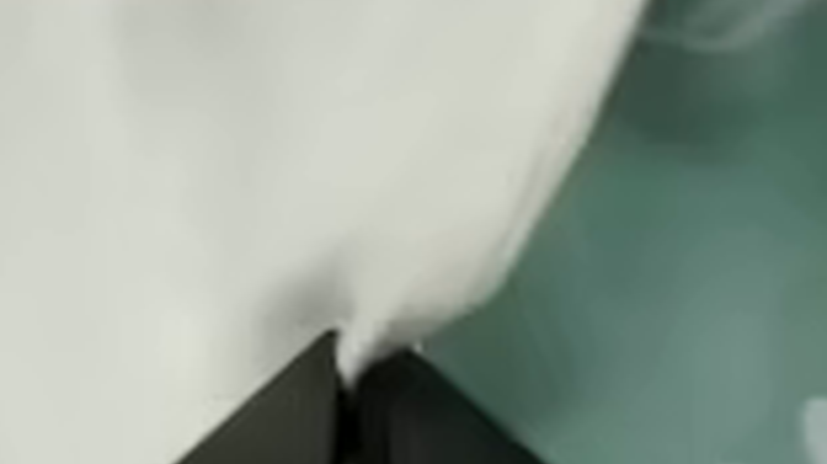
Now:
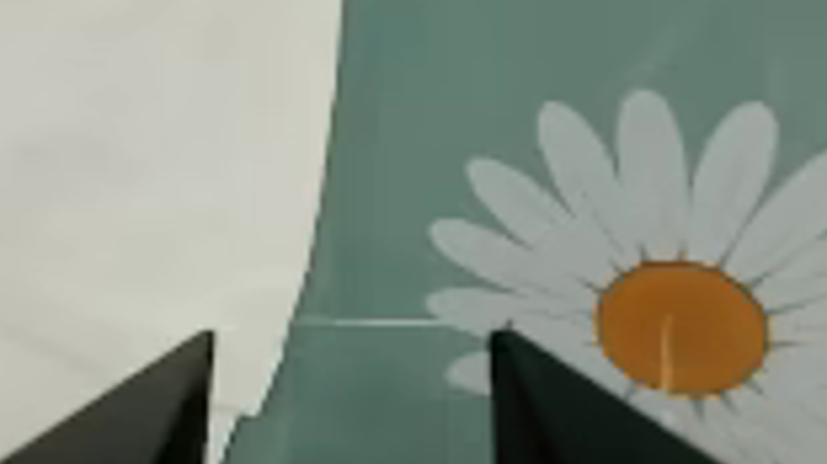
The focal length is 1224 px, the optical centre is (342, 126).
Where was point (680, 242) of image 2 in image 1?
out of view
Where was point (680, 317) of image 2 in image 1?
out of view
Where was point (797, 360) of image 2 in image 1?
out of view
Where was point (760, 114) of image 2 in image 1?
out of view
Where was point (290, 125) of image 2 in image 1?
hidden
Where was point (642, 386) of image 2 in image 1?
out of view
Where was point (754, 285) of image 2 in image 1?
out of view
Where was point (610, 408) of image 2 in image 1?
on the gripper
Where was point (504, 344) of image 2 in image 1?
on the gripper
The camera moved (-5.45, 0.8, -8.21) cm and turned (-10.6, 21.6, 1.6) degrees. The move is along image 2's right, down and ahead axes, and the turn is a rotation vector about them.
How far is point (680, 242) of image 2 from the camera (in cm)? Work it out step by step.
In image 1: out of view, so can't triangulate
Estimated depth ≈ 27.7 cm
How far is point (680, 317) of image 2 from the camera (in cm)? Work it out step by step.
In image 1: out of view, so can't triangulate
Estimated depth ≈ 28.5 cm
